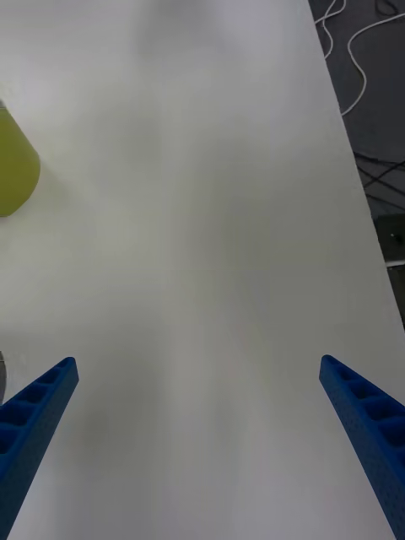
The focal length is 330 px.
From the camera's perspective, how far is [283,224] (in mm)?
411

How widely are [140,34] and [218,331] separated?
21.72 inches

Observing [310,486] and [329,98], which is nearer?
[310,486]

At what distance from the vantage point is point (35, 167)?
47.5cm

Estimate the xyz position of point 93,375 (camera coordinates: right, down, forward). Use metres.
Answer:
(-0.120, 0.115, 0.366)

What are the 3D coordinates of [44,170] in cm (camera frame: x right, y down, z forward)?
(-23.4, -15.2, 49.1)

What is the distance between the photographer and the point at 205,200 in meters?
0.438

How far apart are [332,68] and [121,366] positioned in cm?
181.1

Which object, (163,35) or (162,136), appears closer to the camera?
(162,136)

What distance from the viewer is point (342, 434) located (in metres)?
0.318

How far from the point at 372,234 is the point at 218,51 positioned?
0.398m

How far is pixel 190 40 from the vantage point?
1.847 feet

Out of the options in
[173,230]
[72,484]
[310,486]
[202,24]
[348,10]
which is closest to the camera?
[310,486]

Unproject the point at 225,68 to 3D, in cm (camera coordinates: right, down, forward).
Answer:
(3.9, -32.6, 52.7)

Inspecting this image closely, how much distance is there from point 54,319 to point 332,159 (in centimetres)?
41.1

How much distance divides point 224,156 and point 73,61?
0.353 meters

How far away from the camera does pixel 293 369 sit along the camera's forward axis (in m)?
0.346

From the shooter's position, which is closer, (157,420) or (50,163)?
(157,420)

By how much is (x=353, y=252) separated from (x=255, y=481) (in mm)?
266

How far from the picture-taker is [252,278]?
0.389 meters

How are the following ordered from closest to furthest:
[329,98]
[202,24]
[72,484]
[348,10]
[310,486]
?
[310,486]
[72,484]
[329,98]
[202,24]
[348,10]

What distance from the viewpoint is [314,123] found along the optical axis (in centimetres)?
46.5

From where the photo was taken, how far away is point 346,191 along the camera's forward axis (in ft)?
1.375
